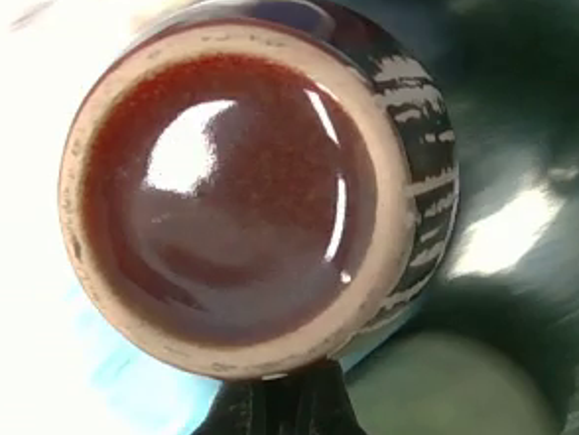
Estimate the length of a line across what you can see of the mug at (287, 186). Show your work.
Actual size ~ 5.7 cm
Endpoints: (60, 186), (457, 186)
Apparent size = 457 - 60 = 397 px
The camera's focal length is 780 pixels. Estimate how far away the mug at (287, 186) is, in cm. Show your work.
Depth = focal length * actual size / apparent size = 780 * 5.7 / 397 = 11.2 cm
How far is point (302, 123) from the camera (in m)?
0.101
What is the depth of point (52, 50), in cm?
33.8
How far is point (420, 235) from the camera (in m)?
0.104
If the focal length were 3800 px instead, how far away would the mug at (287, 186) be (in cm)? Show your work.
Depth = focal length * actual size / apparent size = 3800 * 5.7 / 397 = 54.6 cm
